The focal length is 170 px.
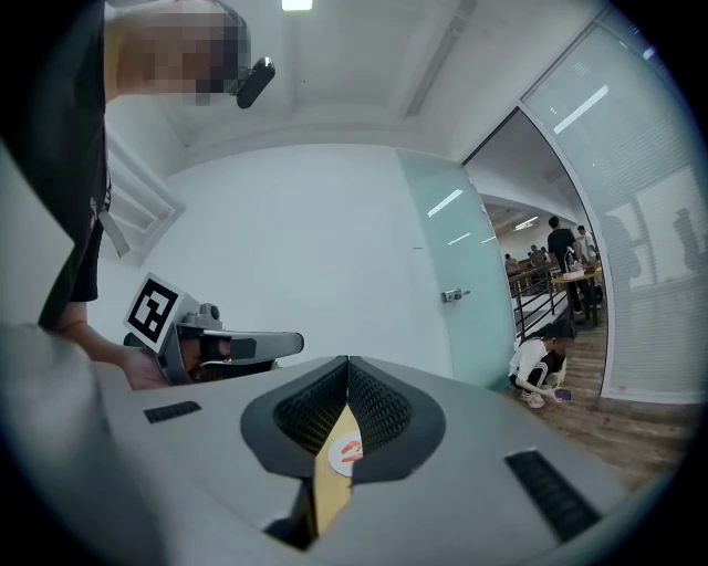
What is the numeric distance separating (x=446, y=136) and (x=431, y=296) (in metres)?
1.938

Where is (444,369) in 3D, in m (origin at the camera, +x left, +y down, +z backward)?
(-0.696, 0.707, -1.085)

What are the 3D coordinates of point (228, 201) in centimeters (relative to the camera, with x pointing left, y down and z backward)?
(94.5, -57.5, -103.8)

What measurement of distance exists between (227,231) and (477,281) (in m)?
1.960

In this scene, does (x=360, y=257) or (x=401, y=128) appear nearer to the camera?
(x=360, y=257)

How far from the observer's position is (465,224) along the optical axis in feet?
4.233

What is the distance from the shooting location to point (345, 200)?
1192 mm

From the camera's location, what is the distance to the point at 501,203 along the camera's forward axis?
2039 millimetres

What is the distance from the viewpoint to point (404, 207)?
1.276 metres

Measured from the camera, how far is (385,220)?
1220 mm

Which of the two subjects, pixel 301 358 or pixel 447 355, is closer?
pixel 301 358

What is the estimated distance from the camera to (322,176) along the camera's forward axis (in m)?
1.200

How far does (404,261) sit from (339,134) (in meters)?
1.634

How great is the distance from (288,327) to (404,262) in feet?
2.972

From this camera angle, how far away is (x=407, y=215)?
1.268m

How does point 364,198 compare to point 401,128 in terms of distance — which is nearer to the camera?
point 364,198

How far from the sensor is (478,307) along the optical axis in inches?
45.27

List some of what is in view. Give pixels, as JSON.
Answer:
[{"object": "plate", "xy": [350, 452]}]
